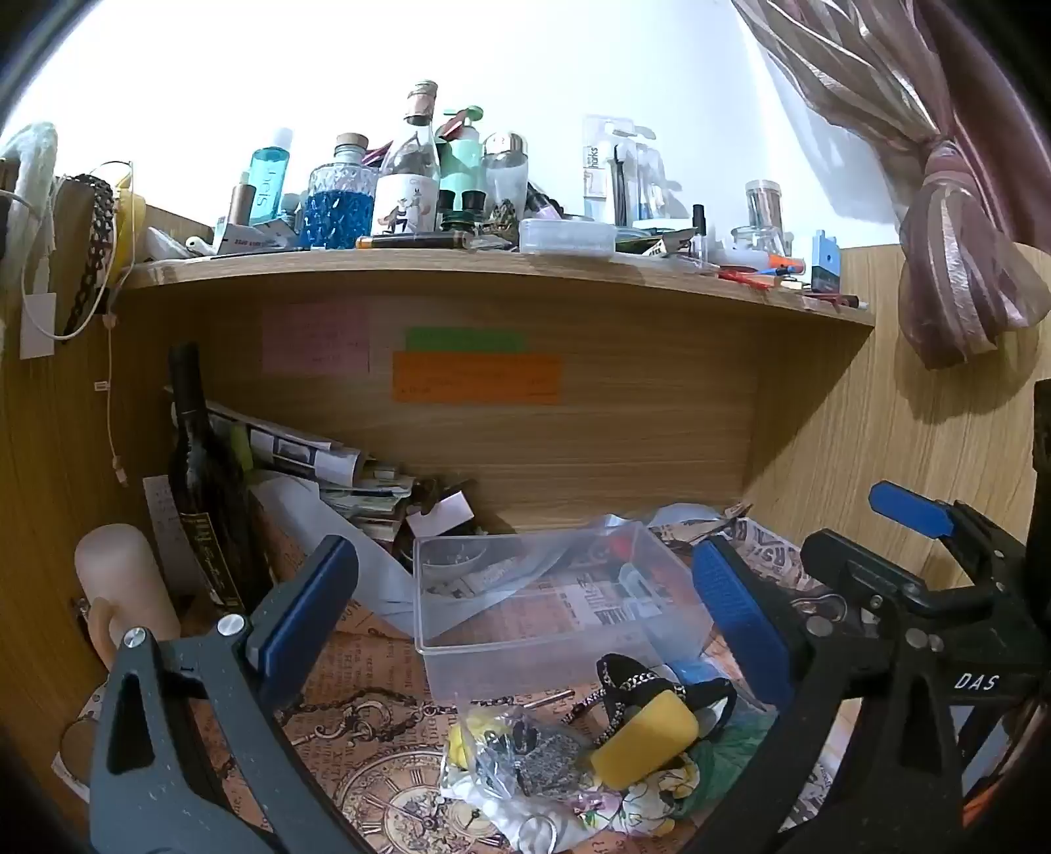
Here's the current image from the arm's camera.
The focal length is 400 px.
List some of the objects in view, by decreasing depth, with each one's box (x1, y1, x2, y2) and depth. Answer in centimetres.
- orange sticky note: [393, 351, 562, 405], 47.7 cm
- green sticky note: [405, 326, 526, 353], 45.8 cm
- clear plastic box: [414, 522, 712, 701], 38.1 cm
- green pump bottle: [437, 105, 485, 210], 34.6 cm
- light blue bottle: [249, 127, 293, 225], 27.9 cm
- clear liquor bottle: [371, 81, 440, 235], 25.4 cm
- blue glass bottle: [300, 133, 378, 249], 25.3 cm
- dark wine bottle: [169, 343, 272, 614], 24.2 cm
- small clear plastic container: [519, 218, 617, 258], 23.5 cm
- yellow sponge: [591, 690, 700, 790], 16.9 cm

